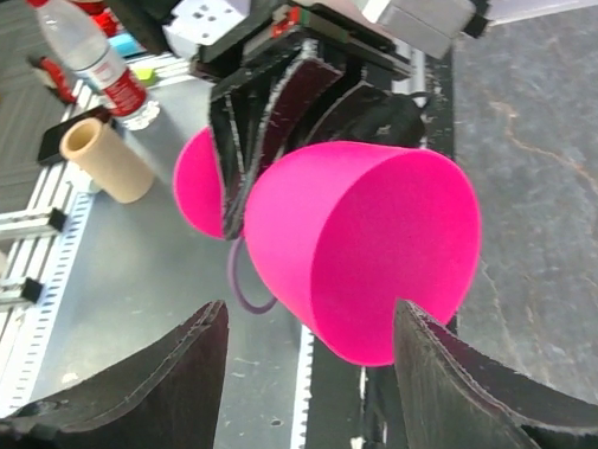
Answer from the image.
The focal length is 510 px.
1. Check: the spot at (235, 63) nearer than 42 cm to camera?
Yes.
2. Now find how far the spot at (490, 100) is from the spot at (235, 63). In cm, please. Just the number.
40.3
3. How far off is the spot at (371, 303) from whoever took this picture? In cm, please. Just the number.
19.1
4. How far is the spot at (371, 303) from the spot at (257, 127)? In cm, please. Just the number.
13.4
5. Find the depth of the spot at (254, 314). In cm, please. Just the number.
54.9
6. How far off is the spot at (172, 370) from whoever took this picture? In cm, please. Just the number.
9.1
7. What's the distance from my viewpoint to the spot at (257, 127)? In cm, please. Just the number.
28.4
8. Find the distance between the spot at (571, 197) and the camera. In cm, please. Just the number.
49.5
